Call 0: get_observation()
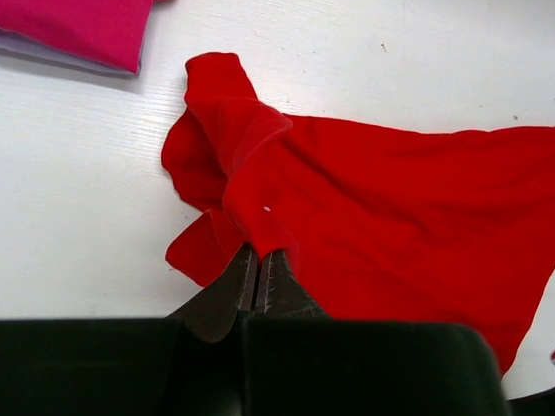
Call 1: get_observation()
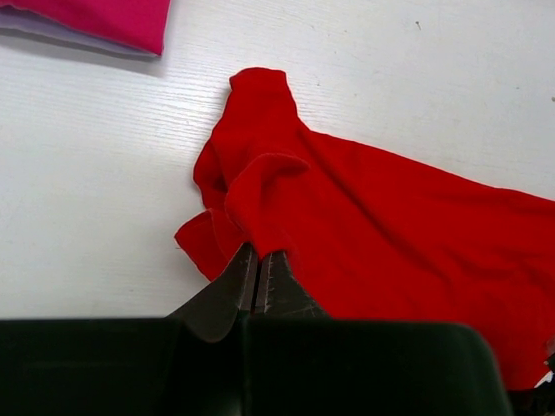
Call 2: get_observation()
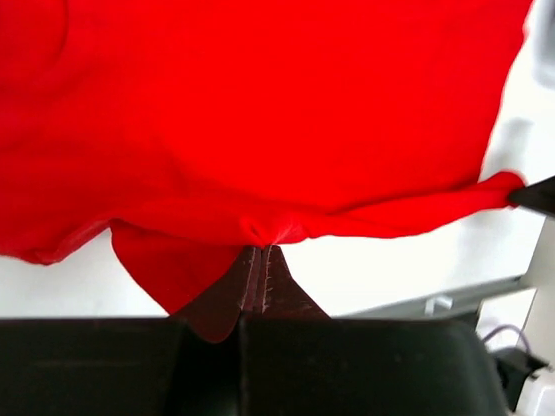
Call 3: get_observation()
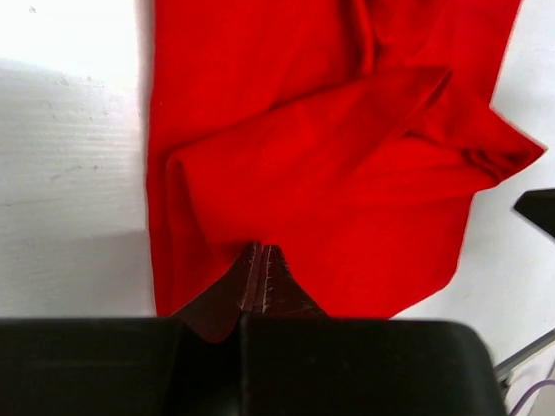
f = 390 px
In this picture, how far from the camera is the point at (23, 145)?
13.2 centimetres or so.
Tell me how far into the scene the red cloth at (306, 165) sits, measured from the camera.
The red cloth at (306, 165) sits about 16.4 centimetres away.
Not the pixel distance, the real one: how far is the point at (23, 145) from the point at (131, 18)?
Just about 5.7 centimetres.
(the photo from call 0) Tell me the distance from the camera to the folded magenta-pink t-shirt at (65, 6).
It's about 32.4 centimetres away.
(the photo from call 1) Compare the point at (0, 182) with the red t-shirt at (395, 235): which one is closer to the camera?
The point at (0, 182), by the look of it.
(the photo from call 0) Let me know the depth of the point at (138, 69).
Roughly 37.0 centimetres from the viewpoint.
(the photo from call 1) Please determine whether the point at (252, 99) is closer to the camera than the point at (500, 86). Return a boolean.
true
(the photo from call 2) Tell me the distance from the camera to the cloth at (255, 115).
It's roughly 34.4 centimetres from the lens.
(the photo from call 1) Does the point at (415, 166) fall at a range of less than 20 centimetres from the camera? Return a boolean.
false
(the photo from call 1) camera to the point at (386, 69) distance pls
About 42.8 centimetres.
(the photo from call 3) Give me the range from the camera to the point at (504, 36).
It's 25.3 centimetres away.
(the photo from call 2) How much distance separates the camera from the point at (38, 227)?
Approximately 27.2 centimetres.
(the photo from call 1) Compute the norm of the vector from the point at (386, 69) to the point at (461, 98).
Around 9.9 centimetres.
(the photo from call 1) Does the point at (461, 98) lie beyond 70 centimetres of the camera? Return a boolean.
false
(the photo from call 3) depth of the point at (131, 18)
The point at (131, 18) sits about 13.5 centimetres away.
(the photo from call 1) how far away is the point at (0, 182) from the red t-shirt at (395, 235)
About 38.2 centimetres apart.
